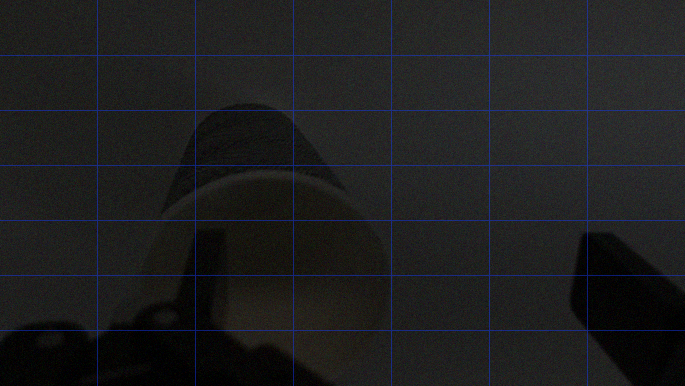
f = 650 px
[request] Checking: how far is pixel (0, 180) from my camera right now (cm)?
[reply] 30.7 cm
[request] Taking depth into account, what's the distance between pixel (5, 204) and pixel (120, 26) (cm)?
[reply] 10.9 cm
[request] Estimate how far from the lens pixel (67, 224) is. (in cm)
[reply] 32.4 cm
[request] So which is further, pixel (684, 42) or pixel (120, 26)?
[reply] Pixel (684, 42)
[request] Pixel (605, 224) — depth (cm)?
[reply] 39.3 cm
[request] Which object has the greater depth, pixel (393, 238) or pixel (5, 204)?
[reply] Pixel (393, 238)
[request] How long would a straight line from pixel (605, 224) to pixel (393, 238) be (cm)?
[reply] 12.7 cm
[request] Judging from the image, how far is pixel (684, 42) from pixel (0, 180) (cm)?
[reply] 35.7 cm
